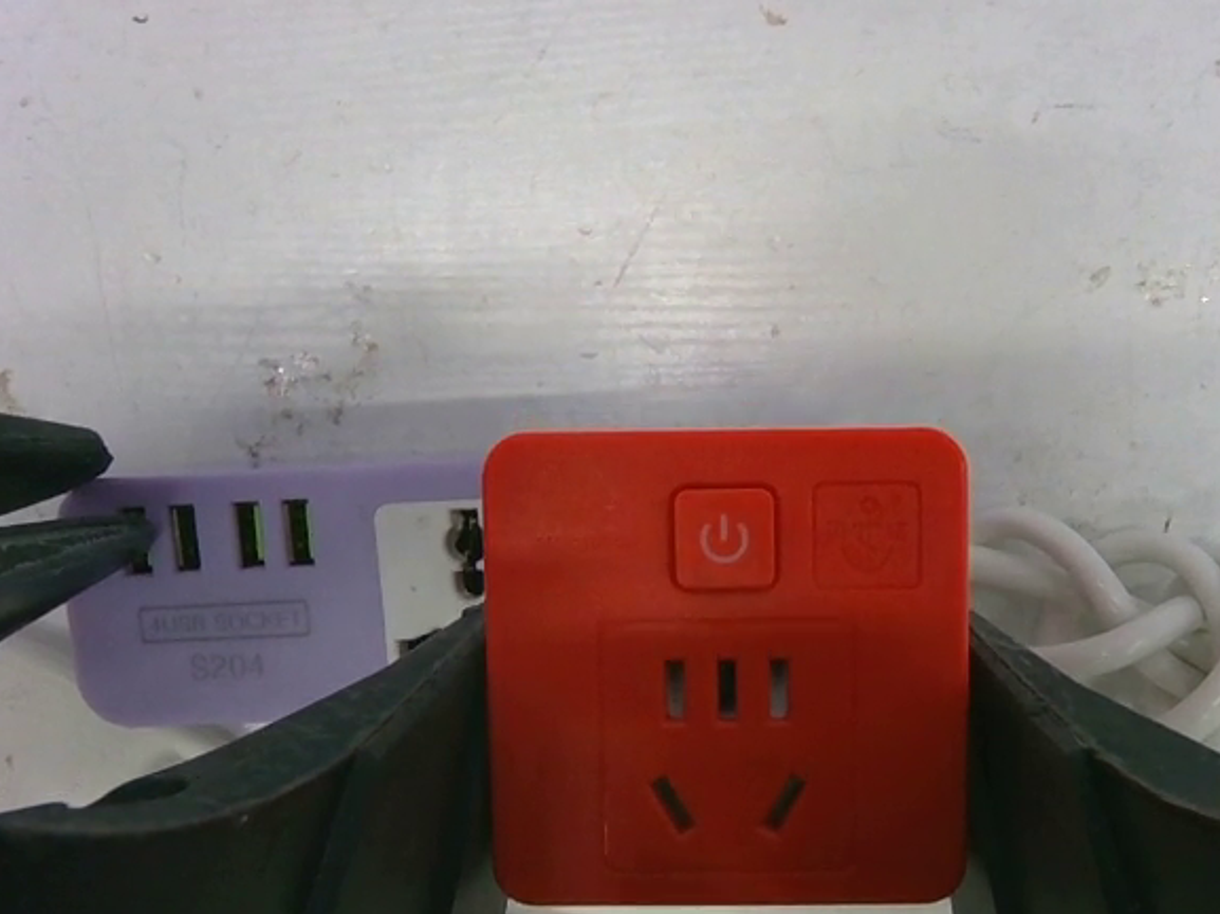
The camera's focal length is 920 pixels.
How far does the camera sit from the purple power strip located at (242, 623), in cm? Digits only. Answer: 17.4
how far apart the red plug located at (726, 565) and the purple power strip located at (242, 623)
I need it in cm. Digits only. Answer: 11.8
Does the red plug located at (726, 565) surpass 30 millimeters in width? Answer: yes
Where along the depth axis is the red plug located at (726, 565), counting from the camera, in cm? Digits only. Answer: 10.5
